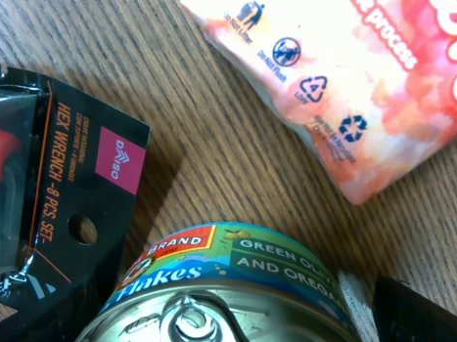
If the can at (227, 288) and the packet at (380, 74) are sorted by x with reverse=True, which ends up last, the can at (227, 288) or the packet at (380, 74)?
Answer:
the can
For an observer opposite the camera and looking at it, does the packet at (380, 74) appear to the left of the can at (227, 288)?
Answer:
yes
